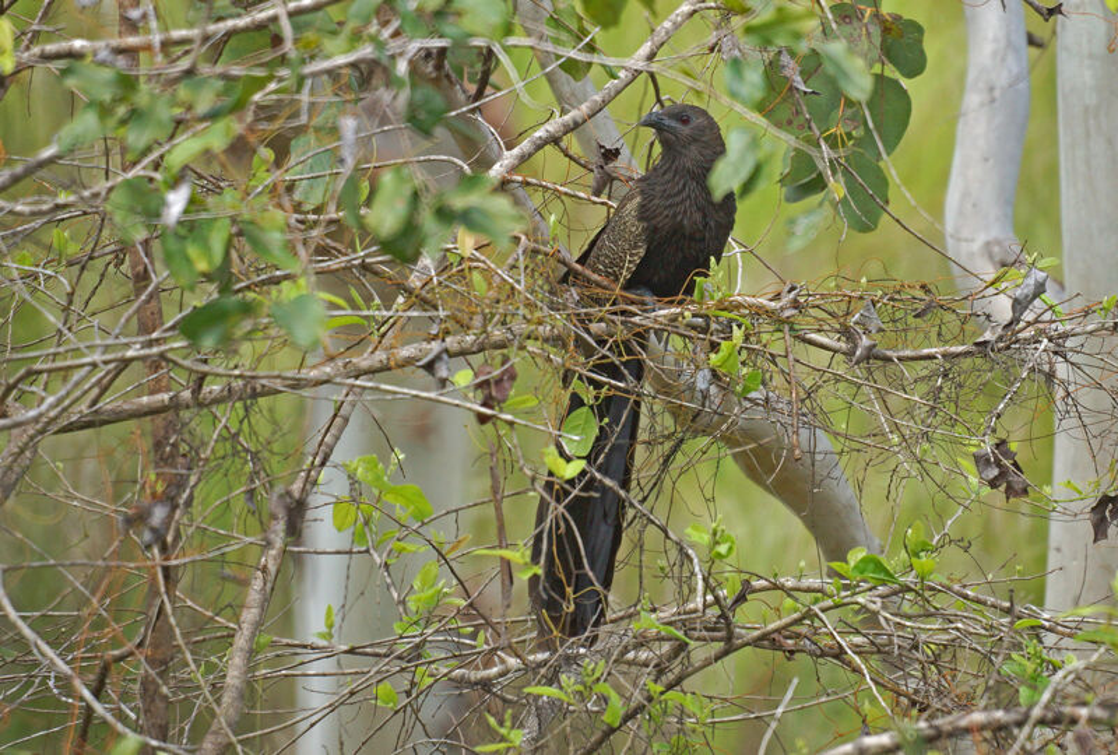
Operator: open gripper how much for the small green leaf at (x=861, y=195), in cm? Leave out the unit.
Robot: 4.5
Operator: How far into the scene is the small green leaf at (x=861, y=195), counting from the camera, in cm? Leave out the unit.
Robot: 166.3
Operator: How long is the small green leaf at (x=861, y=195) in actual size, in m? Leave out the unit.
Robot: 0.079
